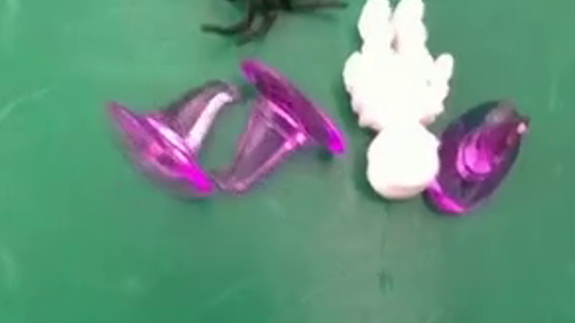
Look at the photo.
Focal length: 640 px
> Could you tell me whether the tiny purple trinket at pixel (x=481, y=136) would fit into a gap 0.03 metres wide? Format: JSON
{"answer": true}
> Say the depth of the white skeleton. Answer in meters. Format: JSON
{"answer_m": 0.115}
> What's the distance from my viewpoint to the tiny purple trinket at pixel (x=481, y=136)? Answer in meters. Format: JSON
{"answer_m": 0.120}
